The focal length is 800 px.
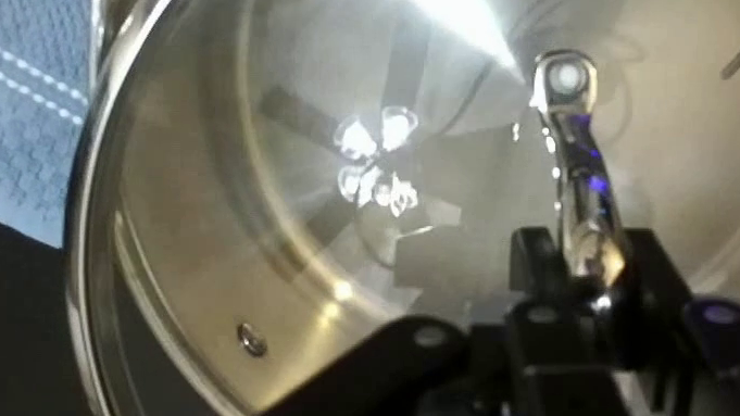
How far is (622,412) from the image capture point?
0.094 m

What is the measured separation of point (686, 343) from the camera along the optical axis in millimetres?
120

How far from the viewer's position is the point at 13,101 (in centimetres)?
32.7

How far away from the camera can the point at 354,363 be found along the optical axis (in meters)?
0.115

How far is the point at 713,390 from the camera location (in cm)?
10.6

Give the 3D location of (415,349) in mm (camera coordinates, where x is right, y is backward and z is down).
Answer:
(7, -117, 21)

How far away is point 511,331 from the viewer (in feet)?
0.404

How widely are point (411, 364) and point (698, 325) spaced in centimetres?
4.6

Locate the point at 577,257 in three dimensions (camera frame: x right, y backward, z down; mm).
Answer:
(42, -157, 10)

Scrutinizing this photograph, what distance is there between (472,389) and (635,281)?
0.148ft

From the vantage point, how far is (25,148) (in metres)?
0.332

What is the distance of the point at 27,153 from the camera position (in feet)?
1.091

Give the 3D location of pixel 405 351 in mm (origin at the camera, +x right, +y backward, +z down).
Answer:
(5, -117, 21)

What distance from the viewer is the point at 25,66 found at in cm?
32.3
